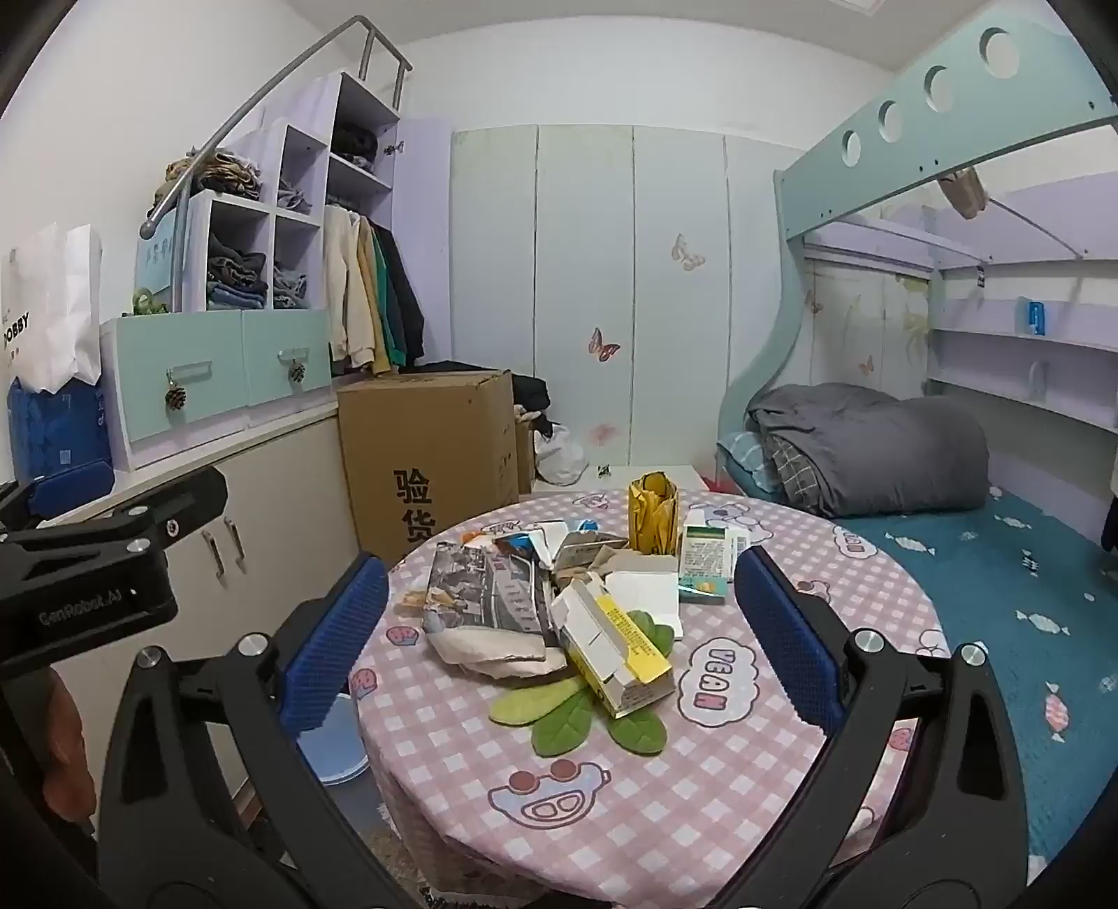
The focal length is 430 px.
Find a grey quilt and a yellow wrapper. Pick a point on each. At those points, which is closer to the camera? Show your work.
Grey quilt: at (879, 452), depth ≈ 101.9 cm
Yellow wrapper: at (654, 496), depth ≈ 41.6 cm
Compare the depths: 41.6 < 101.9
Answer: yellow wrapper
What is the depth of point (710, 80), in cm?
137.7
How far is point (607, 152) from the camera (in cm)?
151.0
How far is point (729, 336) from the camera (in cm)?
163.8
